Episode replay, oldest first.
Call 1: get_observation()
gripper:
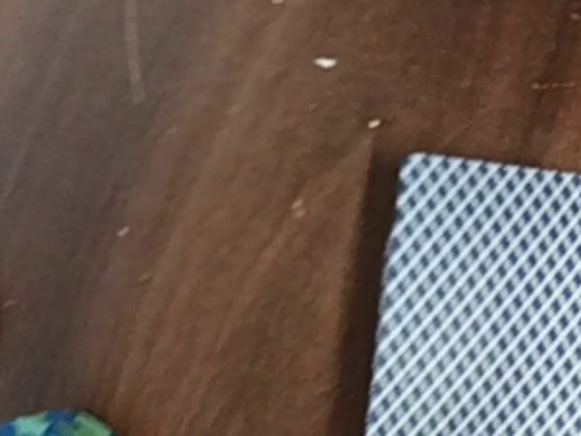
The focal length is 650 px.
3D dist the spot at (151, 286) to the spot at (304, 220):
4.5 cm
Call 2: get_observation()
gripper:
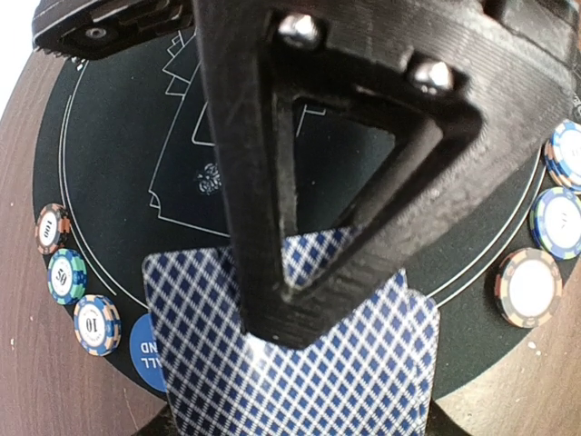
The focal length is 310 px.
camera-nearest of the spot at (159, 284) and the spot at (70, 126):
the spot at (159, 284)
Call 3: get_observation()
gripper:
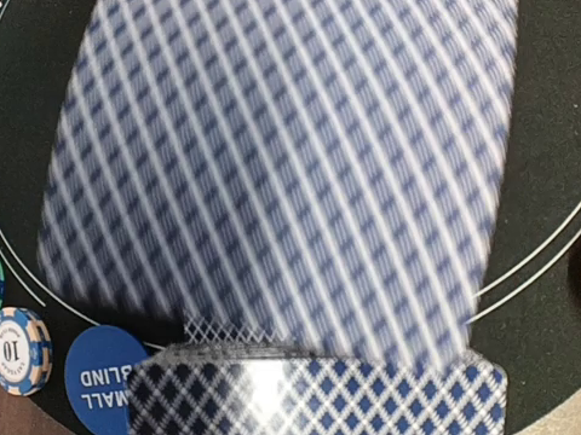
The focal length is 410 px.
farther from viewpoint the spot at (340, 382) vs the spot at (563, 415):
the spot at (563, 415)
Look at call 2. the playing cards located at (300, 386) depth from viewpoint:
6.3 cm
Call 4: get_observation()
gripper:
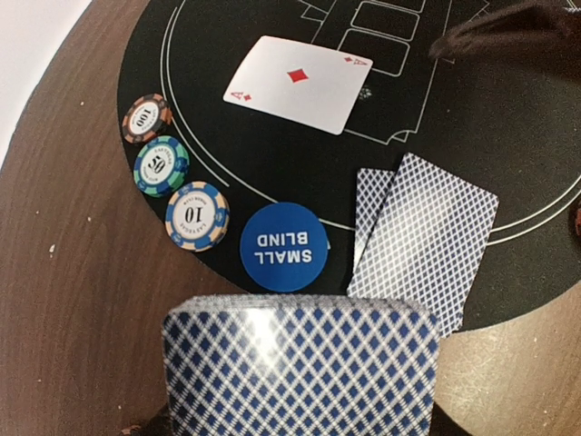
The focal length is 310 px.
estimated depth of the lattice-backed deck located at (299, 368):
5.5 cm
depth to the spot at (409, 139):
16.6 cm
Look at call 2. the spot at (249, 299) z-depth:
6.2 cm
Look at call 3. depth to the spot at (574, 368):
11.3 cm
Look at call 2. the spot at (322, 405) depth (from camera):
6.2 cm
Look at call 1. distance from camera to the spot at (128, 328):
17.2 cm
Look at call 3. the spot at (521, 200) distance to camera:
13.0 cm
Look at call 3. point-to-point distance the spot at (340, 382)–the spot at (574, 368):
11.2 cm
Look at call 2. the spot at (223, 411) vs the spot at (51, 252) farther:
the spot at (51, 252)
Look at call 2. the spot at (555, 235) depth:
12.3 cm
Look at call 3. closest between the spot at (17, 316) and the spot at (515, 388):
the spot at (515, 388)
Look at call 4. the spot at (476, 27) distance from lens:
17.0 cm
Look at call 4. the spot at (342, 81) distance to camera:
17.9 cm
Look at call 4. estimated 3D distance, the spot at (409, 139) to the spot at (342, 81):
5.7 cm
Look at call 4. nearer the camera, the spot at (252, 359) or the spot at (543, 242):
the spot at (252, 359)
